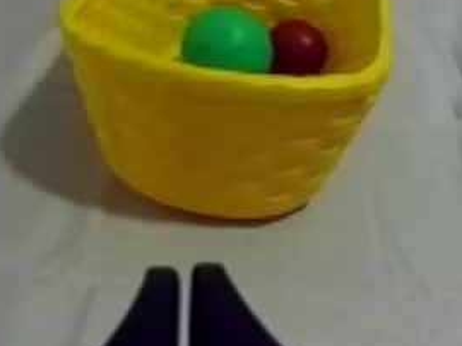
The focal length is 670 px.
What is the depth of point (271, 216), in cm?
38.9
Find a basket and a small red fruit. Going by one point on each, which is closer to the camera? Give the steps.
Basket: pixel (230, 117), depth ≈ 33.2 cm
Small red fruit: pixel (298, 48), depth ≈ 48.3 cm
Comparison: 33.2 < 48.3
Answer: basket
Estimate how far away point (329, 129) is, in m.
0.34
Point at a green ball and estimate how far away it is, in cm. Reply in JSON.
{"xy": [230, 40], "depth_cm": 45.8}
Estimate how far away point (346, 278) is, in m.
0.36
